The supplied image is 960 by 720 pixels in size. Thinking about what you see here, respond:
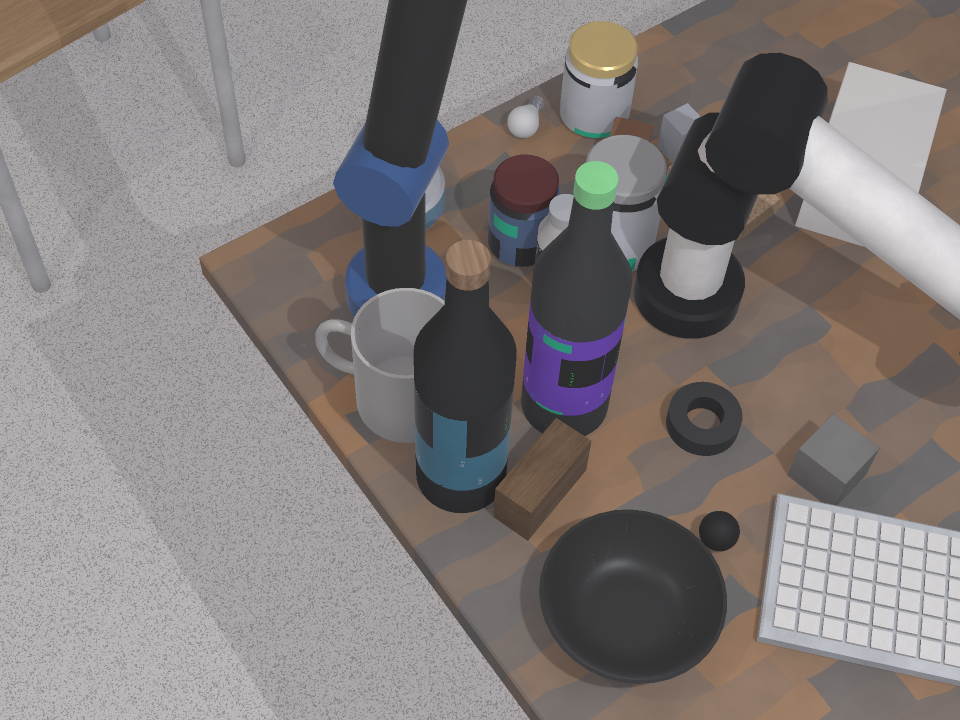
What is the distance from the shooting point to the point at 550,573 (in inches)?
45.49

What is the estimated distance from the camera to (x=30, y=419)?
214.8 cm

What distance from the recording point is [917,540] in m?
1.196

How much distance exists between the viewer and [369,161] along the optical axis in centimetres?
113.4

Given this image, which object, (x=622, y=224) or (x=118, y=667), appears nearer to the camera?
(x=622, y=224)

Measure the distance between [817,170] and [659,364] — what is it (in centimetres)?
26.1

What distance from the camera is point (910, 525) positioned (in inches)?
47.50

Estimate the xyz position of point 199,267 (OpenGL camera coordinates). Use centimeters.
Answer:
(-43.9, 14.5, -230.5)

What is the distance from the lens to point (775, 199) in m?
1.380

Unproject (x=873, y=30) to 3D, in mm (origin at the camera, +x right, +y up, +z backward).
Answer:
(411, 344, -1535)

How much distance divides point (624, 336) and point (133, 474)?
1.021 m

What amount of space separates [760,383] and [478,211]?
0.311 m

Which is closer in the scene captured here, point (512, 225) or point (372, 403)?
point (372, 403)

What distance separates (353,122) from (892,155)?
1299 mm

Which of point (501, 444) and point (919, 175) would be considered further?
point (919, 175)

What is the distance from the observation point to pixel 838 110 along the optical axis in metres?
1.367

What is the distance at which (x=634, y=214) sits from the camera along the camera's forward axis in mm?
1276

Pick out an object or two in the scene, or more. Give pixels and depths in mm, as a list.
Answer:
- jar [598,78]: 1374 mm
- bowl [633,596]: 1176 mm
